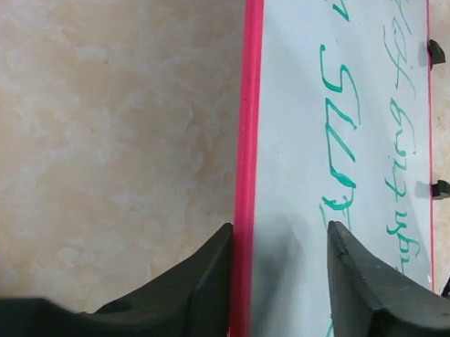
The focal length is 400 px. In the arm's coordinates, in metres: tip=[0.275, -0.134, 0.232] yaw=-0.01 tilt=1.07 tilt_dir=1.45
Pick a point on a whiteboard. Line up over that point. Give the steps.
Whiteboard: at (344, 134)
Going straight down, the gripper lands at: (282, 232)
Offset right in the picture ~ 0.042 m
Offset up in the picture ~ 0.054 m
Picture right, in the arm's axes = (cos(yaw), sin(yaw)) = (cos(-0.01), sin(-0.01)) = (1.000, -0.010)
Picture up, in the arm's axes = (-sin(yaw), cos(yaw)) = (0.010, 1.000)
Move = offset right * picture right + offset up * picture up = 0.042 * (1.000, -0.010) + 0.054 * (0.010, 1.000) = (0.043, 0.054) m
New position = tip + move = (0.275, -0.134) + (0.043, 0.054) = (0.318, -0.080) m
Distance to move = sqrt(0.043**2 + 0.054**2) = 0.069 m
Lined up to begin with (within 0.02 m)? 0.069 >= 0.02, so no
